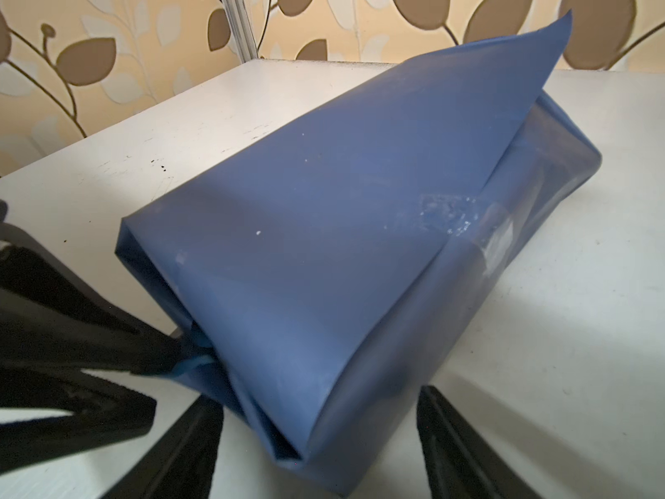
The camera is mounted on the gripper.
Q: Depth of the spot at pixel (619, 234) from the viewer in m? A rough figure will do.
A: 0.18 m
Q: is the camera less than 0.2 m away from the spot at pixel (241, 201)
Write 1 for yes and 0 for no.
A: 1
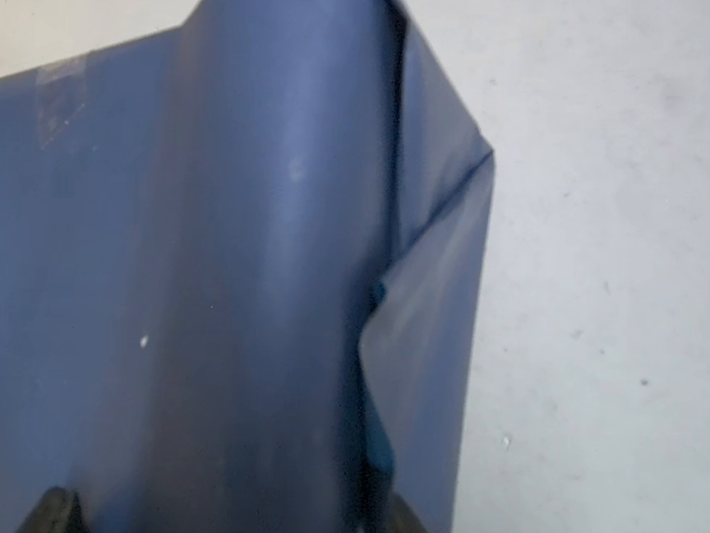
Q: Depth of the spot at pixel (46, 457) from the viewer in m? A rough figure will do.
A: 0.10 m
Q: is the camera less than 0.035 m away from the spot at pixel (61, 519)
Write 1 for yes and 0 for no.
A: 0
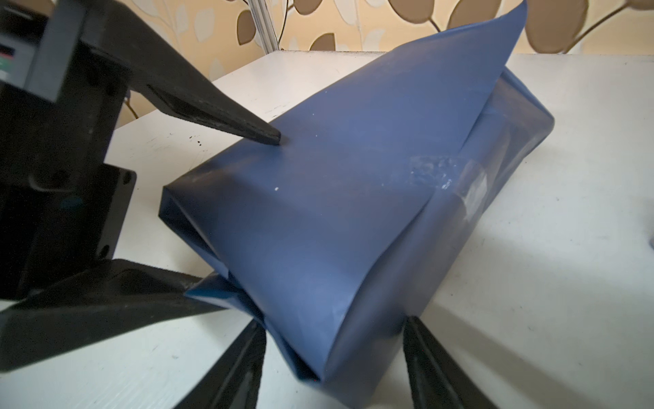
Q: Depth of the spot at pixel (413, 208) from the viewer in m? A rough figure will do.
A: 0.09 m
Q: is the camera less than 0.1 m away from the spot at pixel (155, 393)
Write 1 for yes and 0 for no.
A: 0
